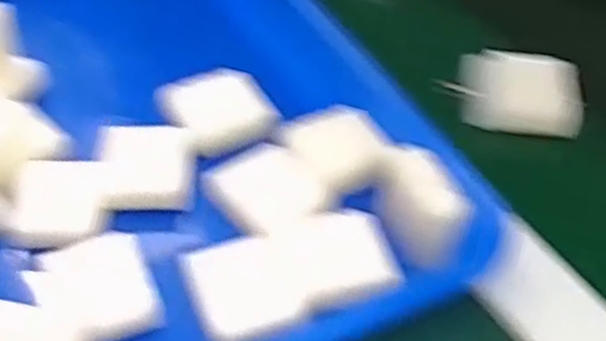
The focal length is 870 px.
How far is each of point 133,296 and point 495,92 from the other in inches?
8.54

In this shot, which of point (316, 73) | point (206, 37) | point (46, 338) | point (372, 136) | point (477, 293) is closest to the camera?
point (46, 338)

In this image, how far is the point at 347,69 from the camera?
434mm

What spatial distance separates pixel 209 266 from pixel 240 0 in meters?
0.192

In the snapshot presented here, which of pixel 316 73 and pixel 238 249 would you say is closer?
pixel 238 249

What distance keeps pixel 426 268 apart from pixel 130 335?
0.121 m

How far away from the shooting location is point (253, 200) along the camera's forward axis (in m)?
0.379

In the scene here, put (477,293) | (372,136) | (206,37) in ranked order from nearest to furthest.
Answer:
(477,293)
(372,136)
(206,37)

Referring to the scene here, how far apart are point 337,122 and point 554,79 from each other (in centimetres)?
11.8

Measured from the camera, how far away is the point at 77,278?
342 millimetres

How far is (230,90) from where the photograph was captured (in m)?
0.427

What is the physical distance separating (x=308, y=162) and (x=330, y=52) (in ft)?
0.247

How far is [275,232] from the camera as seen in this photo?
1.205 feet

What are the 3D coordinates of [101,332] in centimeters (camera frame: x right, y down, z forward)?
(-7.7, 6.1, 32.6)

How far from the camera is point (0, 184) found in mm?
377

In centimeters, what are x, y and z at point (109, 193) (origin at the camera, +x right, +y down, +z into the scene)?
(-8.6, 1.0, 38.0)

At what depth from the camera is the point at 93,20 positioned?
543mm

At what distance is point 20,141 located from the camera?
388mm

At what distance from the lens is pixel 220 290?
34.7 cm

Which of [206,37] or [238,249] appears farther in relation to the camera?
[206,37]

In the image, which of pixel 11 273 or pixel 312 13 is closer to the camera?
pixel 11 273

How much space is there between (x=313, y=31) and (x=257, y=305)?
0.165 metres

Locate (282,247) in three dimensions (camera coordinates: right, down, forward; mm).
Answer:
(-9, 32, 363)
